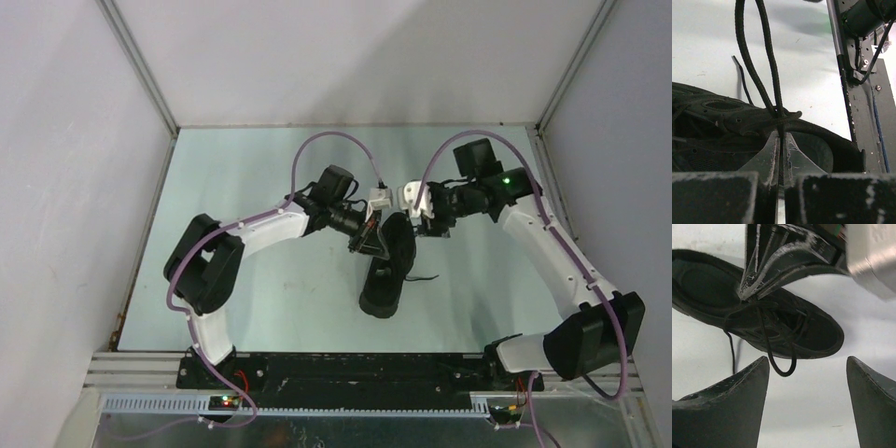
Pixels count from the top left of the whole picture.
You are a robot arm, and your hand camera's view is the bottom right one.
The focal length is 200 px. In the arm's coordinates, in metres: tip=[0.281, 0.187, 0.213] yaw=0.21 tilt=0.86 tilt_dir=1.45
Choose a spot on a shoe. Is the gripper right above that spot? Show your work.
Shoe: pixel (804, 332)
Where the gripper would land: (772, 341)
Error right in the picture ~ 0.043 m
Error up in the picture ~ 0.012 m
Picture right, in the arm's axes = (cos(yaw), sin(yaw)) = (cos(0.21), sin(0.21)) = (0.978, 0.208)
Picture up, in the arm's axes = (-sin(yaw), cos(yaw)) = (-0.208, 0.978)
Move = error right * picture right + error up * picture up = 0.043 * (0.978, 0.208) + 0.012 * (-0.208, 0.978) = (0.040, 0.021) m
New position = tip + move = (0.281, 0.187) + (0.040, 0.021) = (0.321, 0.208) m
Distance to move = sqrt(0.040**2 + 0.021**2) = 0.045 m
Lined up (within 0.02 m)? 0.045 >= 0.02, so no
